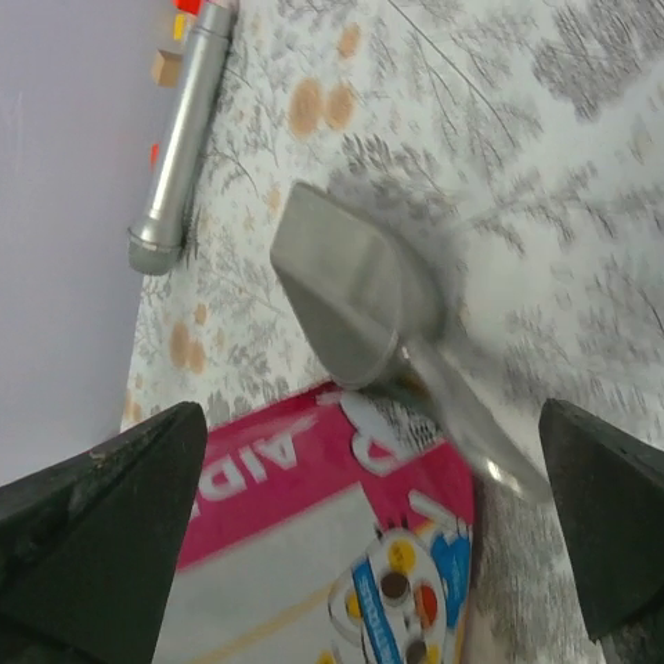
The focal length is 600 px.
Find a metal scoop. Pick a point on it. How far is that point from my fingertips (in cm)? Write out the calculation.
Where the fingertips would meet: at (371, 412), depth ≈ 14.9 cm
Metal scoop: at (358, 284), depth ≈ 31.5 cm
Ahead = object depth - fingertip depth = 31.5 - 14.9 = 16.6 cm
Right of the fingertips ≈ -0.8 cm
Down from the fingertips ≈ -4.7 cm
Total distance = sqrt(ahead^2 + right^2 + down^2) = sqrt(16.6^2 + (-0.8)^2 + (-4.7)^2) = 17.3 cm
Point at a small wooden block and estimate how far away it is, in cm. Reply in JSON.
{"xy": [168, 61], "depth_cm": 53.3}
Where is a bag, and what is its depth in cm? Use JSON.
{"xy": [323, 577], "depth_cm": 21.5}
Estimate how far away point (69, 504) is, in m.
0.085
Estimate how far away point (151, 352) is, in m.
0.615
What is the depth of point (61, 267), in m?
0.665
